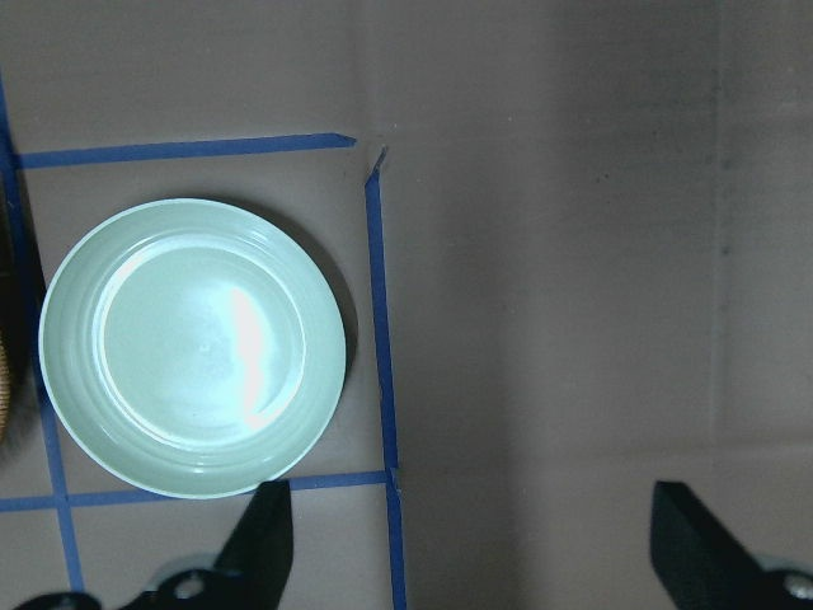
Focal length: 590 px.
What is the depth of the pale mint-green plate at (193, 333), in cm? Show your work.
Physical span ≈ 19.8 cm
Opposite edges: (40, 348), (344, 348)
Span in pixels = 344 - 40 = 304 px
Distance from the camera = focal length · physical span / span in pixels = 590 · 19.8 / 304 = 38.4 cm
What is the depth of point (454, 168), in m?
0.40
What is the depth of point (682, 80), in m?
0.40
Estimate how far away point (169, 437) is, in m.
0.42
